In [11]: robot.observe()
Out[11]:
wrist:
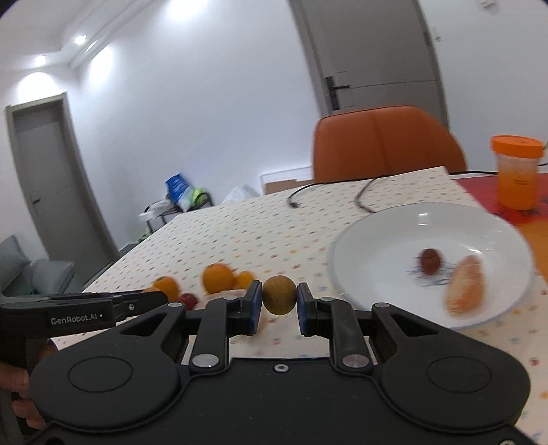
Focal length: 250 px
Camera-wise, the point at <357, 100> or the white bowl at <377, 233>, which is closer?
I'd say the white bowl at <377, 233>.
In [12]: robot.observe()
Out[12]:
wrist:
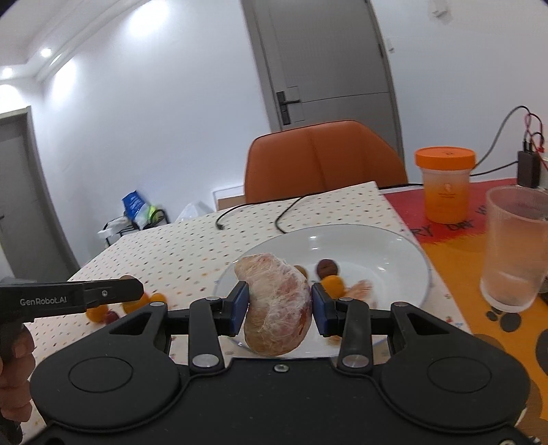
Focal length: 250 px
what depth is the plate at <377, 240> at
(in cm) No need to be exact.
Around 28 cm.
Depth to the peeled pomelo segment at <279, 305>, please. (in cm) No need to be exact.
It's roughly 12 cm from the lens.
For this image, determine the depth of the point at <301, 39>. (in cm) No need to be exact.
140 cm or so.
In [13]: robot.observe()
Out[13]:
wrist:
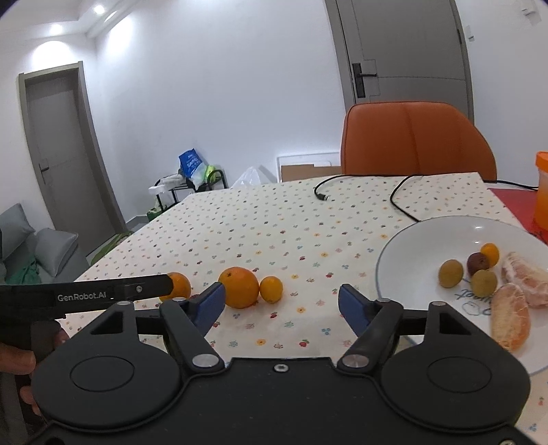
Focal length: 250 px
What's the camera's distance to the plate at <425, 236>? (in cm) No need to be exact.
It's 24 cm away.
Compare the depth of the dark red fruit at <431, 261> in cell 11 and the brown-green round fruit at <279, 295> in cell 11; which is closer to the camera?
Closer: the brown-green round fruit
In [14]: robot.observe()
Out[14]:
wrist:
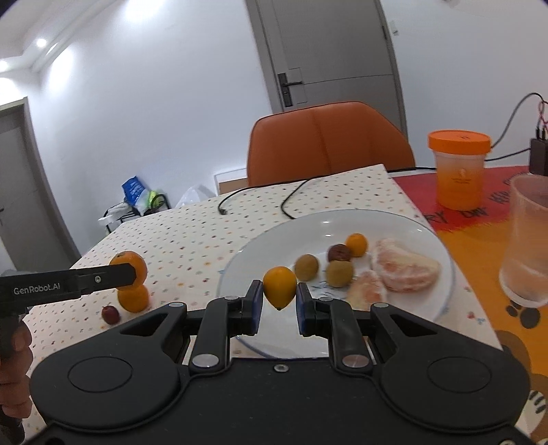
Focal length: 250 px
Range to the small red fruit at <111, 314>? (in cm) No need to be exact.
The camera is 25 cm from the small red fruit at <111, 314>.
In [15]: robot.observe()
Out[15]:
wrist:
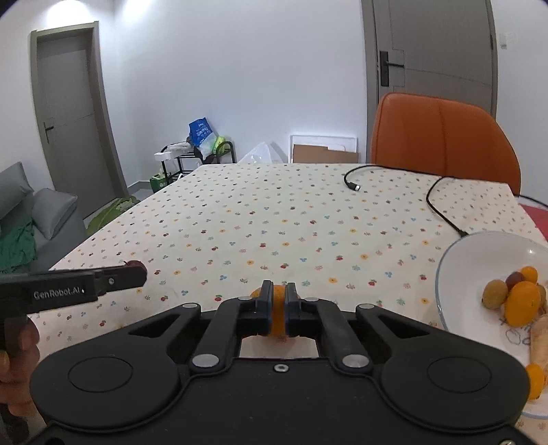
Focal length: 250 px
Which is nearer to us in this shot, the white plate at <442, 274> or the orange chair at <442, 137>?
Should be the white plate.
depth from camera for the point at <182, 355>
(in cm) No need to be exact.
The point at <182, 355> sits about 7 cm away.
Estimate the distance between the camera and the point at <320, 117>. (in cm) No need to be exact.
161 cm, roughly.
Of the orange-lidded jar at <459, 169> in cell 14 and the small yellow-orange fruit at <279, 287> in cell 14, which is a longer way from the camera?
Probably the orange-lidded jar.
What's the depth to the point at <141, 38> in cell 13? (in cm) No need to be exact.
It's 161 cm away.
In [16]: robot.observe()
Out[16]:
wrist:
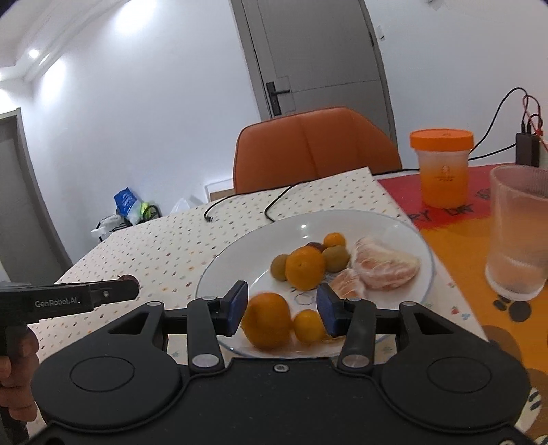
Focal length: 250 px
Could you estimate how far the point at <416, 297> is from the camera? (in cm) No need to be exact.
Roughly 16 cm from the viewpoint.
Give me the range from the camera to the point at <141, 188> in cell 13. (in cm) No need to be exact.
242 cm or so.
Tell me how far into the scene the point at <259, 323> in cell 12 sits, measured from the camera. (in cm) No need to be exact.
Estimated at 12 cm.
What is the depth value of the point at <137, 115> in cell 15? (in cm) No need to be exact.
About 212 cm from the camera.
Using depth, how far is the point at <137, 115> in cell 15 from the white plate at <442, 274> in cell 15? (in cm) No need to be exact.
Straight line: 277 cm.
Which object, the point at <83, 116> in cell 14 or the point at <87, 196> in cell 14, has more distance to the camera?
My answer is the point at <87, 196> in cell 14.
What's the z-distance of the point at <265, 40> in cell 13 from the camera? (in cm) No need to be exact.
Roughly 144 cm from the viewpoint.
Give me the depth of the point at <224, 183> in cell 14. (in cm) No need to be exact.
Its depth is about 183 cm.
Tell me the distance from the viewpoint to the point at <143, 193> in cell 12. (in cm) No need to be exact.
Looks like 197 cm.
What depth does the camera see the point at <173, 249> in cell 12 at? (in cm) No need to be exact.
The point at <173, 249> in cell 12 sits about 47 cm away.
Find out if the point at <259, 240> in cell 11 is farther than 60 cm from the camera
no
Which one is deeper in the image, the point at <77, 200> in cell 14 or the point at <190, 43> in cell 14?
The point at <77, 200> in cell 14, it's more distant.
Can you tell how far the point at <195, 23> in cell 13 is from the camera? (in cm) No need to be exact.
Approximately 146 cm.
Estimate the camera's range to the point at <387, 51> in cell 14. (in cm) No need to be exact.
About 131 cm.
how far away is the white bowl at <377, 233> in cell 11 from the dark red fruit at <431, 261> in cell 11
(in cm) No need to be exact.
Just about 8 cm.
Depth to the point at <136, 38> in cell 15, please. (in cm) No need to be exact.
Around 166 cm.
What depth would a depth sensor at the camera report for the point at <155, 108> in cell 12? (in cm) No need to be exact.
168 cm, roughly.
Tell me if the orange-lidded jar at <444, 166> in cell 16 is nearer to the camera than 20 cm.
no
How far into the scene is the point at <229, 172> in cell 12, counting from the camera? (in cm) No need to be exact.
Somewhere near 183 cm.
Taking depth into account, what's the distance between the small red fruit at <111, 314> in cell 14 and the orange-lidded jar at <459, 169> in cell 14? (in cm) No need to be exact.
Approximately 50 cm.
